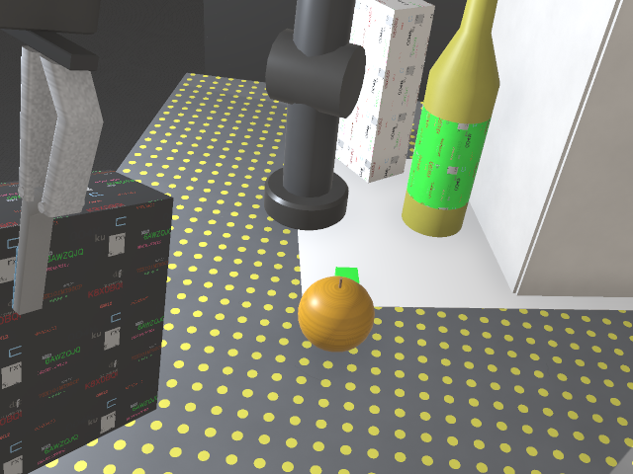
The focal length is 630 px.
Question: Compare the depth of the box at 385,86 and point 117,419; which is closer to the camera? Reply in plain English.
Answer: Point 117,419, by the look of it.

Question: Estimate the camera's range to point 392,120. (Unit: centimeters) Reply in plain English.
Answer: Roughly 80.2 cm.

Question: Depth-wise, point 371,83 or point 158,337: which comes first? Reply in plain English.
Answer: That would be point 158,337.

